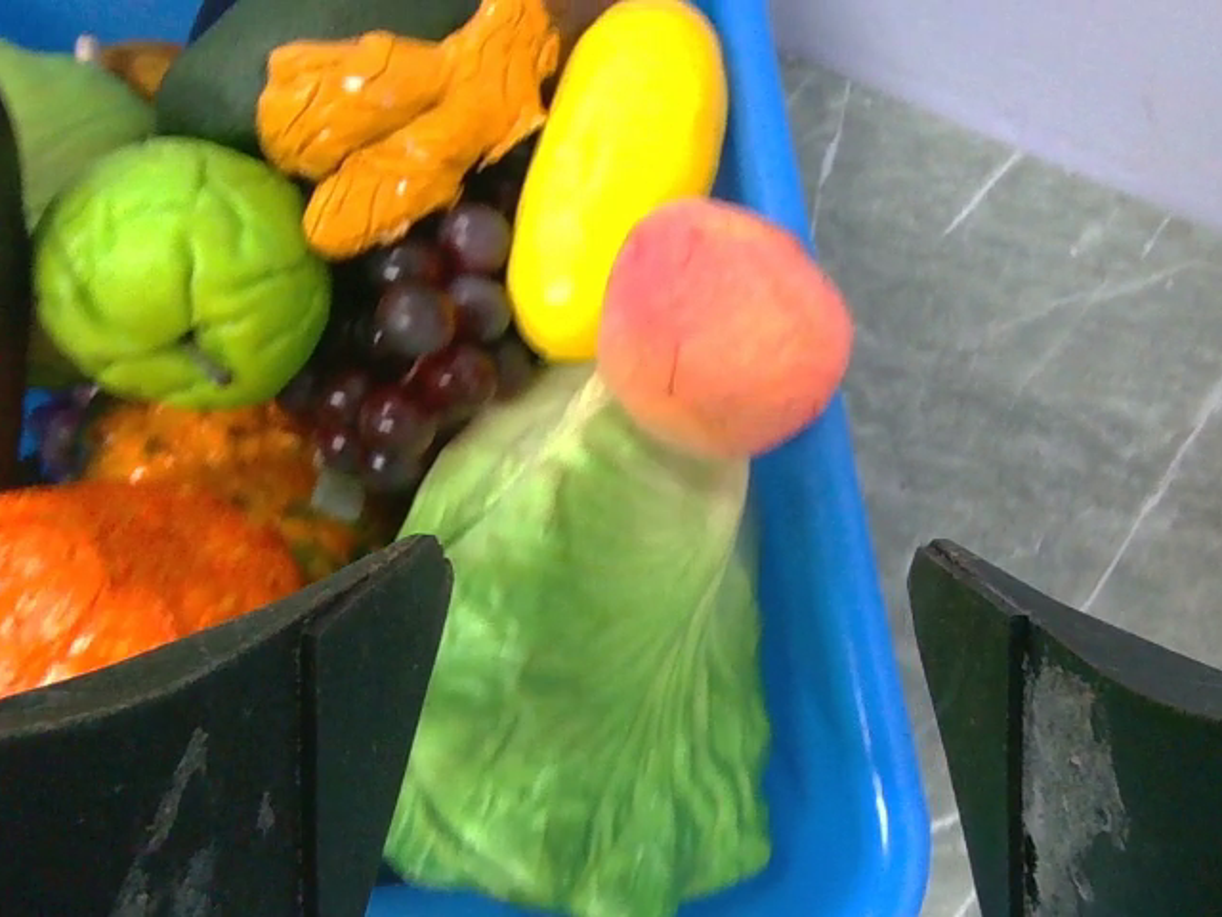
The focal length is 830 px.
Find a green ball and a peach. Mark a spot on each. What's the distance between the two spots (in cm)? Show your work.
Green ball: at (184, 285), depth ~ 19.4 cm
Peach: at (724, 335), depth ~ 19.1 cm
Gap across the image ~ 12.8 cm
Depth gap = 19.4 - 19.1 = 0.3 cm
Distance = sqrt(gap across the image**2 + depth gap**2) = sqrt(12.8**2 + 0.3**2) = 12.8 cm
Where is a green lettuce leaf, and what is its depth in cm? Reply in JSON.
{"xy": [583, 807], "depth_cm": 18.7}
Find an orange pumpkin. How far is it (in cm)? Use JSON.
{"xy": [94, 568], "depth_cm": 17.7}
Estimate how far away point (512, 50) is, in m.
0.228
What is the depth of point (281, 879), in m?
0.091
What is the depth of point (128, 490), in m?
0.200
